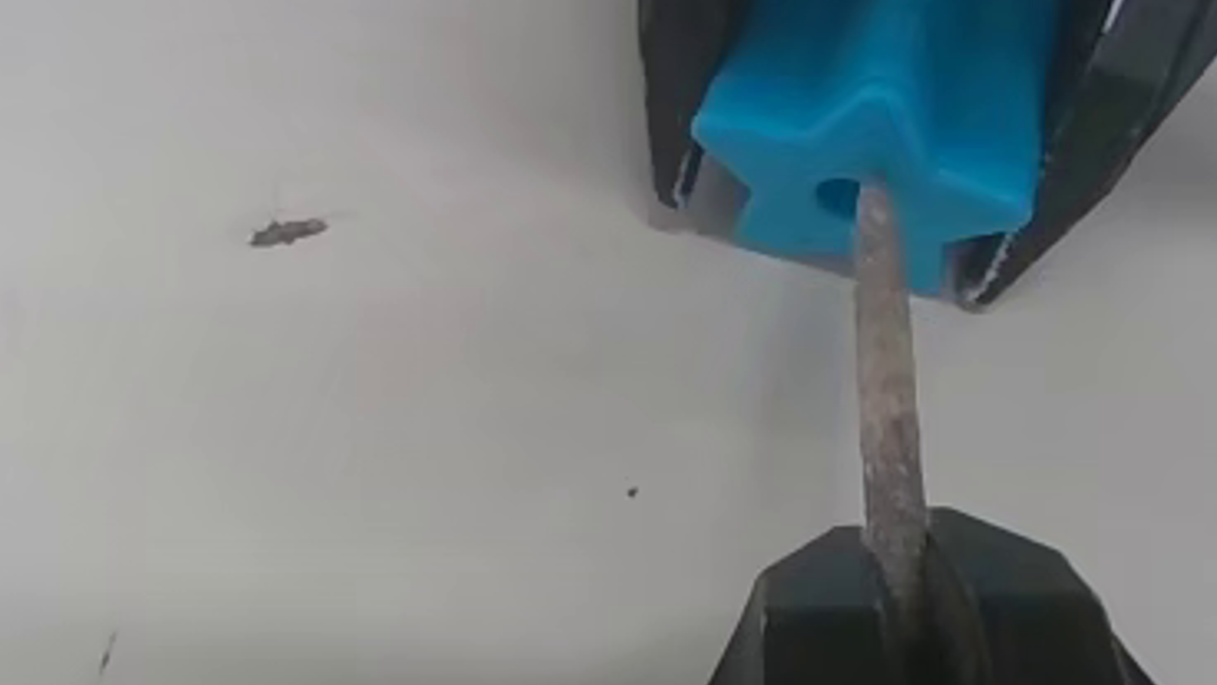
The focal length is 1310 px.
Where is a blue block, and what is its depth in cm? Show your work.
Location: (884, 114)
Opposite edges: (744, 29), (1042, 107)
Size in pixels = √((1042 − 744)² + (107 − 29)²) = 308 px
True size ≈ 2.9 cm
Distance = focal length × true size / size in pixels = 1310 × 2.9 / 308 = 12.3 cm
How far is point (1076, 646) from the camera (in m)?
0.07
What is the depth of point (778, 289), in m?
0.14
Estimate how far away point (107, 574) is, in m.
0.12
